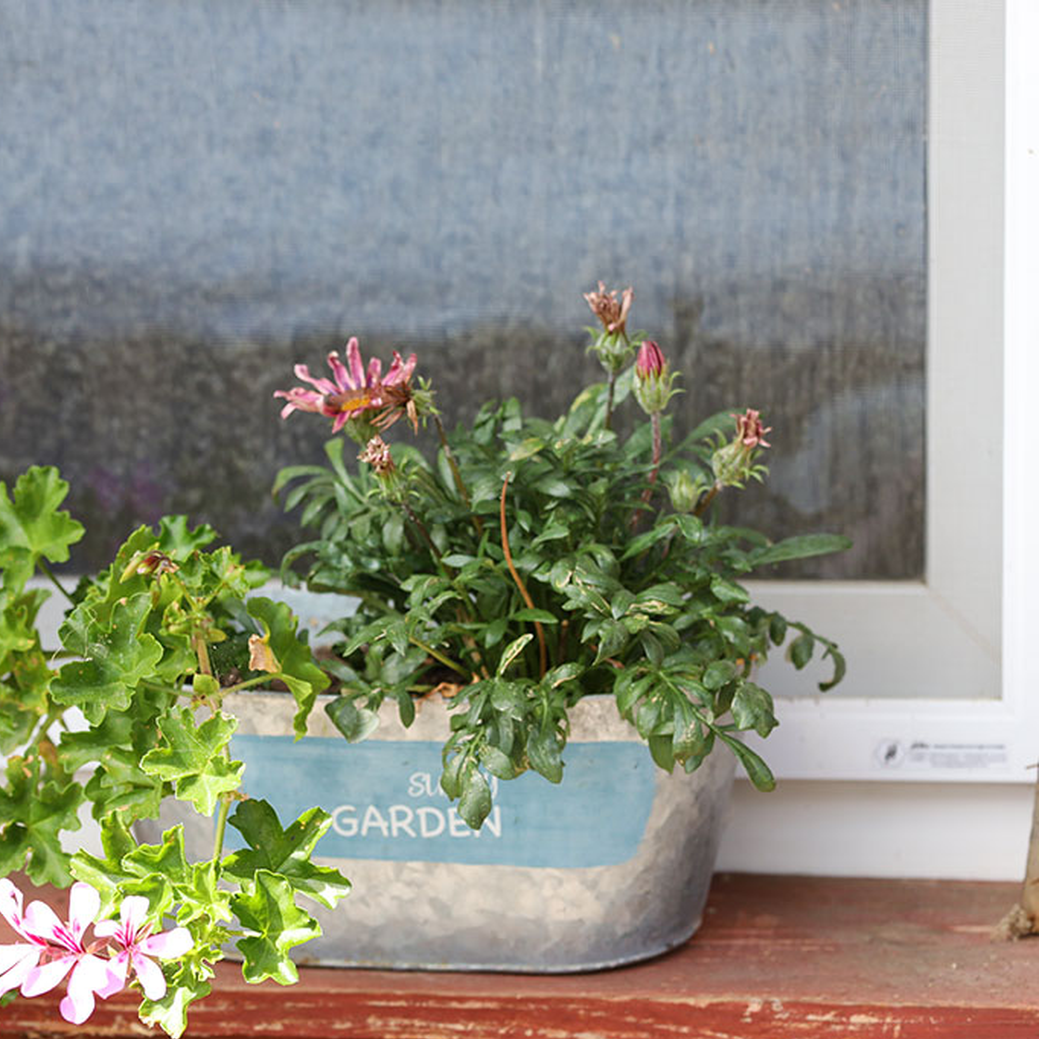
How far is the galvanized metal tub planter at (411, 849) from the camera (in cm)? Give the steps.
Edge pixels: (235, 757), (737, 767)
True size ≈ 21.1 cm
Size in the image = √((737 − 235)² + (767 − 757)²) = 502 px
Focal length ≈ 4320 px
Distance = focal length × true size / size in the image = 4320 × 21.1 / 502 = 181.6 cm
